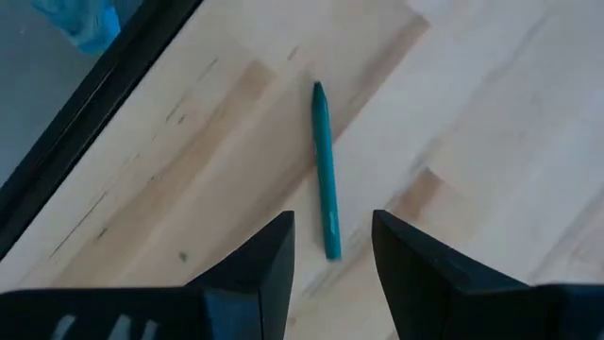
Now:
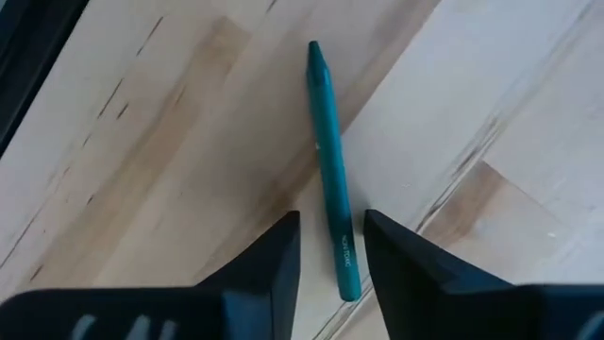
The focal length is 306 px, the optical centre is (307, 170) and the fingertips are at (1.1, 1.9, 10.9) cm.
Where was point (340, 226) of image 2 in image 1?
[328, 206]
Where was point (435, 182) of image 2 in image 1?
[396, 180]
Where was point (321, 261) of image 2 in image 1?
[313, 233]
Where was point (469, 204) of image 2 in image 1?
[418, 196]
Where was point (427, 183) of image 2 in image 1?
[390, 181]
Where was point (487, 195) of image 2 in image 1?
[430, 192]
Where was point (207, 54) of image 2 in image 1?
[244, 84]
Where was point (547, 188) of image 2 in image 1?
[469, 188]
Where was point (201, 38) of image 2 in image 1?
[241, 74]
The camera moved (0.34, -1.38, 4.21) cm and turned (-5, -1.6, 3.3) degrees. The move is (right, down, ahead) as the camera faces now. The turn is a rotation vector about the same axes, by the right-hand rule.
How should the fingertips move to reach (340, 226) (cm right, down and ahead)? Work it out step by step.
Same point in image 1: (328, 206)
Lens distortion: small
With the camera's turn undone = (328, 206) rotated by (5, 1.6, -3.3) degrees = (338, 178)
Parallax in y = 178 - 226 = -48 px
Pixels from centre = 178 - 170 = 8 px
Depth = (focal length × move down - pixels from centre × move ahead) / parallax = (306 × (-1.38) - 8 × 4.21) / (-48) = (-422.28 - 33.68) / (-48) = -455.96 / (-48) = 9.5 cm
Right of the camera = (x - centre x) × depth / focal length = (340 - 307) × 9.5 / 306 = 1.0 cm
Down from the camera = (y - centre y) × depth / focal length = (226 - 170) × 9.5 / 306 = 1.7 cm
From the fingertips = (right, down, depth) - fingertips = (1.0, 1.7, 9.5) - (1.1, 1.9, 10.9) = (-0.1, -0.2, -1.4) cm
Between the fingers? yes
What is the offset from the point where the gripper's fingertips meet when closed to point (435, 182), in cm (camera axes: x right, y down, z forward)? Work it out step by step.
Same point in image 1: (396, 180)
Lens distortion: small
With the camera's turn undone = (396, 180) rotated by (5, 1.6, -3.3) degrees = (405, 148)
Parallax in y = 148 - 182 = -34 px
Pixels from centre = 148 - 170 = -22 px
Depth = (focal length × move down - pixels from centre × move ahead) / parallax = (306 × (-1.38) - (-22) × 4.21) / (-34) = (-422.28 - (-92.62)) / (-34) = -329.66 / (-34) = 9.7 cm
Right of the camera = (x - centre x) × depth / focal length = (435 - 307) × 9.7 / 306 = 4.1 cm
Down from the camera = (y - centre y) × depth / focal length = (182 - 170) × 9.7 / 306 = 0.4 cm
From the fingertips = (right, down, depth) - fingertips = (4.1, 0.4, 9.7) - (1.1, 1.9, 10.9) = (3.0, -1.5, -1.2) cm
Between the fingers? no
